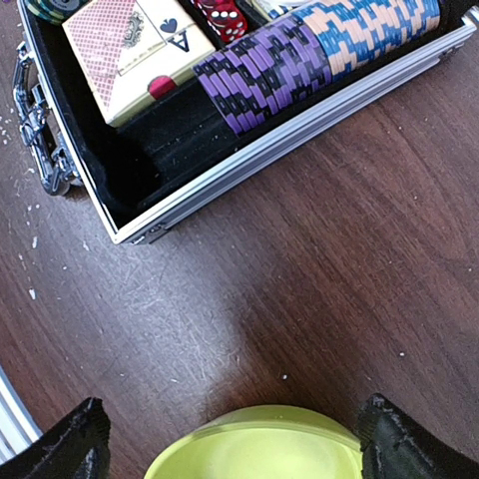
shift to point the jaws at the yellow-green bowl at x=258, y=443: Right 14 mm, down 73 mm
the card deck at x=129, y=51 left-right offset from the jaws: Left 53 mm
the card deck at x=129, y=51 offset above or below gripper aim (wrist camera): Up 114 mm
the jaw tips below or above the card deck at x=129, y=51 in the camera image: Below
